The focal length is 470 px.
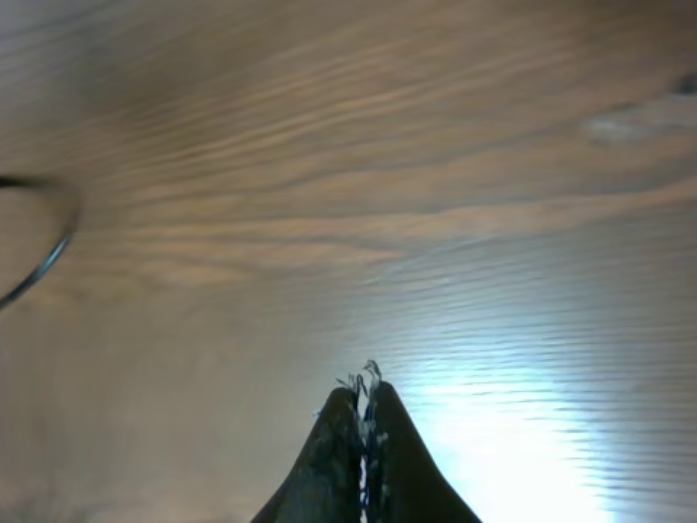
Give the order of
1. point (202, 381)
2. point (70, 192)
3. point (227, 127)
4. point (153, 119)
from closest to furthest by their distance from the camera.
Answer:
point (227, 127) < point (153, 119) < point (202, 381) < point (70, 192)

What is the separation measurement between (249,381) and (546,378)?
0.629 ft

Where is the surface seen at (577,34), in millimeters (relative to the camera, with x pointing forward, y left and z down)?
(210, -103, -102)

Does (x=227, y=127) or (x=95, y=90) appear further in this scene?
(x=95, y=90)

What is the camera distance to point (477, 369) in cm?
25.7

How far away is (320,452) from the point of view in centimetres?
7.3

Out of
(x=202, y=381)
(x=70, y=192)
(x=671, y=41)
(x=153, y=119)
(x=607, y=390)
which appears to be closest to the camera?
(x=671, y=41)

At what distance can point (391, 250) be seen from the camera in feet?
0.87

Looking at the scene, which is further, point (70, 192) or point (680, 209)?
point (70, 192)

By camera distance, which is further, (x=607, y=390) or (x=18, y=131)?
(x=18, y=131)

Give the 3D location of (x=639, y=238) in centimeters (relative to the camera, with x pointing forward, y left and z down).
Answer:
(21.3, -13.3, -1.0)

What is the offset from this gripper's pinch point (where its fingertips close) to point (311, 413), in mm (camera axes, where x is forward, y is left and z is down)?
(213, 25, 65)

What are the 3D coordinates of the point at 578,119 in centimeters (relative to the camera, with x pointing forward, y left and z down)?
(21.5, -10.6, -6.5)

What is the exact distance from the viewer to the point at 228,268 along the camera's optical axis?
316 millimetres

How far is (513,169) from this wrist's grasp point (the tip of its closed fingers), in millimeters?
177

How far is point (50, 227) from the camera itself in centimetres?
38.7

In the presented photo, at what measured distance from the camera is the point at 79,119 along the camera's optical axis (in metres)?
0.35

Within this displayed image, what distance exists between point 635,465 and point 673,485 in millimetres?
18

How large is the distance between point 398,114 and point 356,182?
0.04 m

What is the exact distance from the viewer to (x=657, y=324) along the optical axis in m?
0.22

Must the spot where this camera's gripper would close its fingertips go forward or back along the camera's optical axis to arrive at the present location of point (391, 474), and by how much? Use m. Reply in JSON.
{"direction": "back", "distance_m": 0.029}

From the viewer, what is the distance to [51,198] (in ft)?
1.24

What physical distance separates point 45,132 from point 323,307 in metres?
0.27

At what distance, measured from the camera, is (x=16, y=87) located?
374mm

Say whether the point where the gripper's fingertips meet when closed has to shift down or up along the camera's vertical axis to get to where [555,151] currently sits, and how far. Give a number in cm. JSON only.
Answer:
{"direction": "up", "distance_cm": 8.6}

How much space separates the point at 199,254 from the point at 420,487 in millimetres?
286

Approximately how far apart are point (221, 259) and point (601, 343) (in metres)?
0.23
